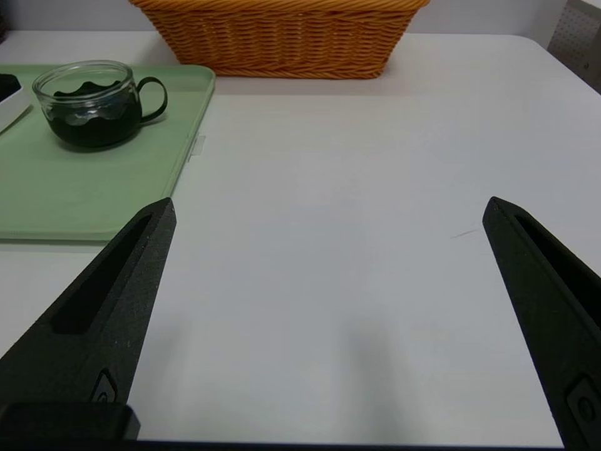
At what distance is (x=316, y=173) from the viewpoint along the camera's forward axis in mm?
323

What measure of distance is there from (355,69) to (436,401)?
35.8 centimetres

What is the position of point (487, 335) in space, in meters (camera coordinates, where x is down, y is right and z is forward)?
(0.058, 0.099, 0.216)

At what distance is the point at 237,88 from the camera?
43.8 cm

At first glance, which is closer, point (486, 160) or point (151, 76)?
point (486, 160)

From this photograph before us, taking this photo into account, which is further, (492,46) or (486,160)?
(492,46)

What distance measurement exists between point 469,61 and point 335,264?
382mm

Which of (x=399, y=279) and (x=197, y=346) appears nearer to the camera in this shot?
(x=197, y=346)

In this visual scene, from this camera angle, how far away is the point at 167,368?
0.652 ft

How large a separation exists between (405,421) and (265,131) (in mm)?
268

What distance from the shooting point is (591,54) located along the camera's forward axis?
2.654 feet

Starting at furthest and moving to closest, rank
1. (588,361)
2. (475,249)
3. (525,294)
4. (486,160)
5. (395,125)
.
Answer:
(395,125) → (486,160) → (475,249) → (525,294) → (588,361)

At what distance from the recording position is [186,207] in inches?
11.45

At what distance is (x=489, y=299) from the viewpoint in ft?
0.77

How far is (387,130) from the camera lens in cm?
37.4

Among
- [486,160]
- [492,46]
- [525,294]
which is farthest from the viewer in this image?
[492,46]

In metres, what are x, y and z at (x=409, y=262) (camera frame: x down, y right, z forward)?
(0.023, 0.068, 0.254)

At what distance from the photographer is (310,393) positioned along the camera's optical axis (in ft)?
0.63

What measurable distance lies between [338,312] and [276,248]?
61 millimetres

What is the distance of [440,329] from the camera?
0.717ft

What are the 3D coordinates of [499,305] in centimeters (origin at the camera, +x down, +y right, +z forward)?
(4.5, 11.2, 23.0)

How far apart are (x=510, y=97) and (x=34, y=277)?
0.45 m

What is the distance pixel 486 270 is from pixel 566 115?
25.0 centimetres
